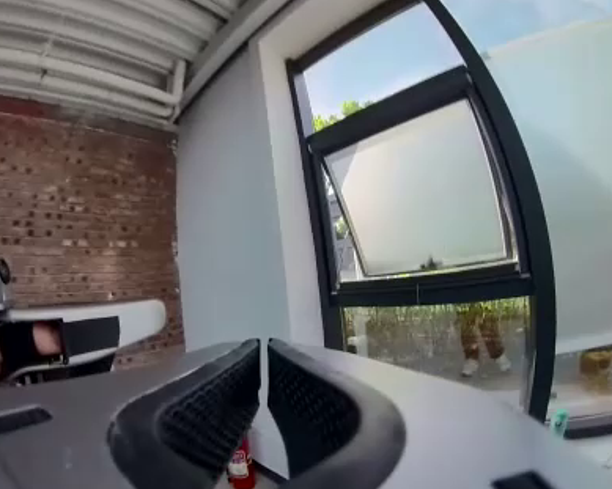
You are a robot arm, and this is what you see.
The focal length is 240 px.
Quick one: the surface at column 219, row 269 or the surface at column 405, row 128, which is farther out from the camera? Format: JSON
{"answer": "surface at column 219, row 269"}

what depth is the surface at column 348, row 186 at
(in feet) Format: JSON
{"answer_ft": 4.4}

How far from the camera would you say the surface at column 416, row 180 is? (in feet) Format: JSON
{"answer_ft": 3.8}

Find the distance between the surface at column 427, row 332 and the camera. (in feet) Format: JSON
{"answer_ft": 3.6}

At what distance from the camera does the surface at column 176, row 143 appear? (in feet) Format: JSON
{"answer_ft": 5.9}

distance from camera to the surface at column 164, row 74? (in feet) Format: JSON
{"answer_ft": 4.8}

